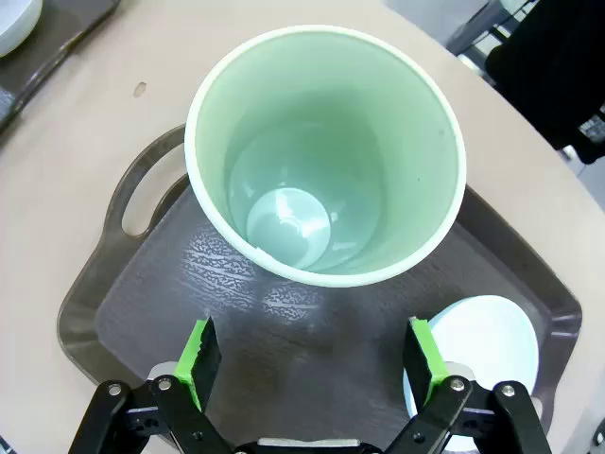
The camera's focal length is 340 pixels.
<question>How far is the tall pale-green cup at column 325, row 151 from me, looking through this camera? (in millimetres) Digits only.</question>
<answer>181</answer>
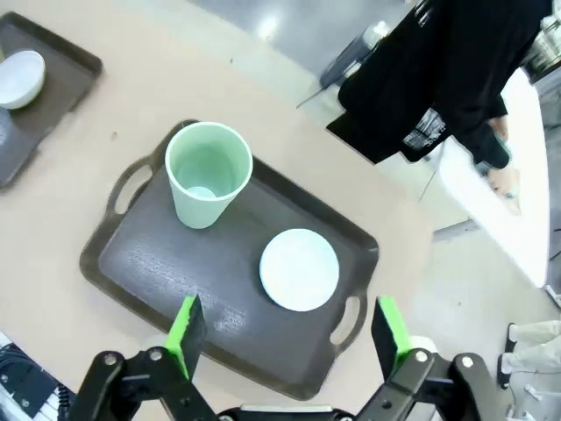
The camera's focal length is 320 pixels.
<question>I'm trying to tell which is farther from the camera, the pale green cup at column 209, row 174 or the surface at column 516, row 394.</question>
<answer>surface at column 516, row 394</answer>
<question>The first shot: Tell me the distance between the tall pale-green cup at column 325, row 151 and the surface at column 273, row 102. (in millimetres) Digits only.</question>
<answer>49</answer>
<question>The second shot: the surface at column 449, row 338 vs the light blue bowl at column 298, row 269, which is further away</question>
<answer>surface at column 449, row 338</answer>
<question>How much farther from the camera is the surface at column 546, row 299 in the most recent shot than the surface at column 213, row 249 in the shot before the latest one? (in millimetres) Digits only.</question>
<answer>1850</answer>
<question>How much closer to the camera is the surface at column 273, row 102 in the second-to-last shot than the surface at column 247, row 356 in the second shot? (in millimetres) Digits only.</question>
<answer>284</answer>
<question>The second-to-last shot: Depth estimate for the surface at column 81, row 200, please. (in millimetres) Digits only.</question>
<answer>240</answer>
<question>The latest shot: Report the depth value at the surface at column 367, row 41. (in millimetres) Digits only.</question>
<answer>1362</answer>
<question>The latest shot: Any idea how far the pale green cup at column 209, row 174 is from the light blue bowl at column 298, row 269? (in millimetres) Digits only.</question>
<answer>178</answer>
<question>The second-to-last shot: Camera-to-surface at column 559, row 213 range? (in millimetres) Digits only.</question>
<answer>299</answer>
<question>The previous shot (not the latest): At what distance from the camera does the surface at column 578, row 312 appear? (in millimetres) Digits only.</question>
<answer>257</answer>
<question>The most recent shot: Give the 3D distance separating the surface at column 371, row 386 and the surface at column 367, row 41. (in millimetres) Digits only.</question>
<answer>1471</answer>
